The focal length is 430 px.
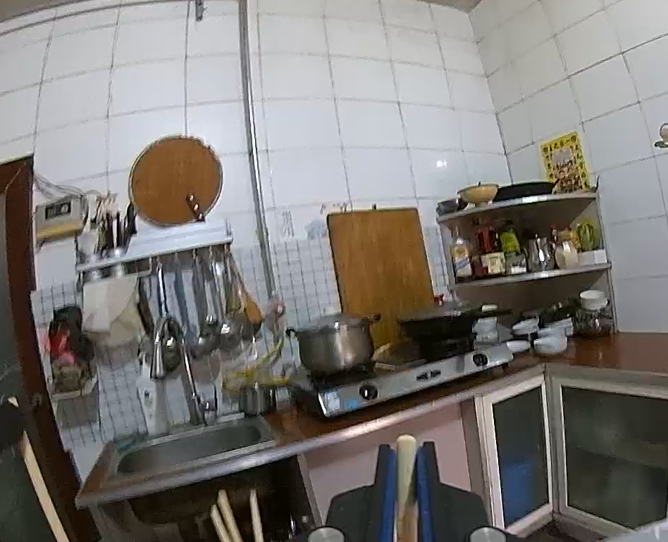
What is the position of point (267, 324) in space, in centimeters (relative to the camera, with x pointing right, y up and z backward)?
(-25.0, -19.2, -160.2)

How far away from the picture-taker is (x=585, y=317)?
1.640 meters

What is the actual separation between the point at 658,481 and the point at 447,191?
60.80 inches

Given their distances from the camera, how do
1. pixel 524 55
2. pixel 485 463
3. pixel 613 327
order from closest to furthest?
pixel 485 463 → pixel 613 327 → pixel 524 55

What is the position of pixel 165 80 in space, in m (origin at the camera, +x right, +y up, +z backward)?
(-0.723, 0.815, -1.611)

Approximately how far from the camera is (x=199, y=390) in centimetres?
146.8

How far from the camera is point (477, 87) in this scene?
218.7 centimetres

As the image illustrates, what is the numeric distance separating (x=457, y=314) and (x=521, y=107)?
1314 mm

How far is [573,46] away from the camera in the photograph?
5.367 feet

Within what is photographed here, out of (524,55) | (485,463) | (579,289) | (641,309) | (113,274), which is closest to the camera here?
(485,463)

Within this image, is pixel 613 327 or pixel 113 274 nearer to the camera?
pixel 113 274

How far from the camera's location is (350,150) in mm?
1860

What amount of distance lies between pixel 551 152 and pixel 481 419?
1379 mm

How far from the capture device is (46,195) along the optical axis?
54.68 inches

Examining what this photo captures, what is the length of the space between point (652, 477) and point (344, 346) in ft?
3.520

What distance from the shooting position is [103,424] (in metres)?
1.375

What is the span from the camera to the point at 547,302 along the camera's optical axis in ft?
6.318

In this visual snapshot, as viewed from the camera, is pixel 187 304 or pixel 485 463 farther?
pixel 187 304

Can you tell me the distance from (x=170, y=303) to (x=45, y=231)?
58.1 cm

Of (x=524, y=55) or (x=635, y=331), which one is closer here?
(x=635, y=331)

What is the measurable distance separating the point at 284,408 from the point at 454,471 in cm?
61.3

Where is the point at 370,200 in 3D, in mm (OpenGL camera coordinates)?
(150, 307, -1859)

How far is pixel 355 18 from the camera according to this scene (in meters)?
1.971
